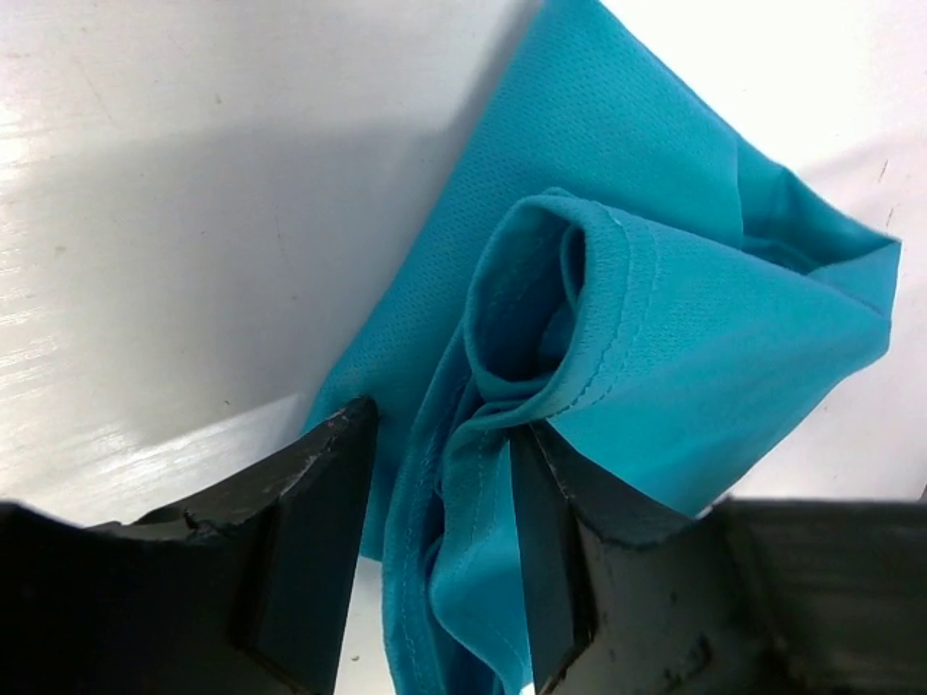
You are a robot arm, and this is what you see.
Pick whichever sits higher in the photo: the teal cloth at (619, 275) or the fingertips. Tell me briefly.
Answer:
The teal cloth at (619, 275) is higher in the photo.
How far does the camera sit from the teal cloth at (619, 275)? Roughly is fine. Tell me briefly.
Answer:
About 12 centimetres.
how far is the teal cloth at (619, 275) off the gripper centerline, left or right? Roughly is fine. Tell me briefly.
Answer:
Around 4 centimetres to the right.
